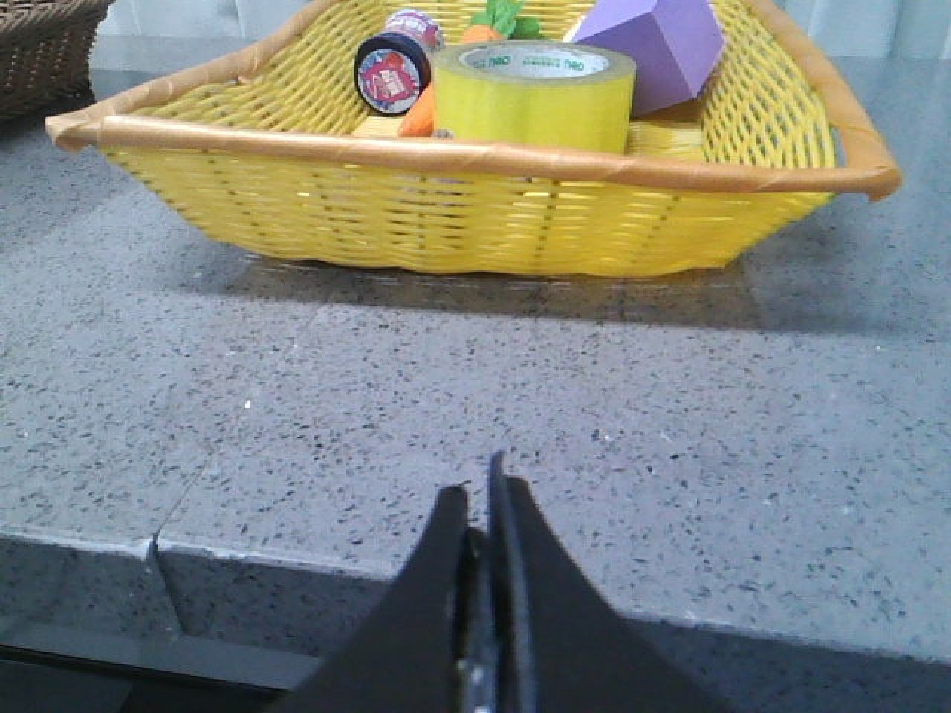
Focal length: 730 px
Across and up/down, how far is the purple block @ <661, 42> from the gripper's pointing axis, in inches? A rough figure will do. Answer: To line the gripper up with the purple block @ <661, 42> in its own frame, it should move 4 inches to the right and 3 inches up.
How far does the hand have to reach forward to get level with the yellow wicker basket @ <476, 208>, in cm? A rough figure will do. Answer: Close to 17 centimetres.
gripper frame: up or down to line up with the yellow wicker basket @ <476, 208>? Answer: For pointing at the yellow wicker basket @ <476, 208>, the required vertical shift in the tool frame is up.
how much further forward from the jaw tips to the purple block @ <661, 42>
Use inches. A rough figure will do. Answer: Roughly 14 inches ahead of the tips.
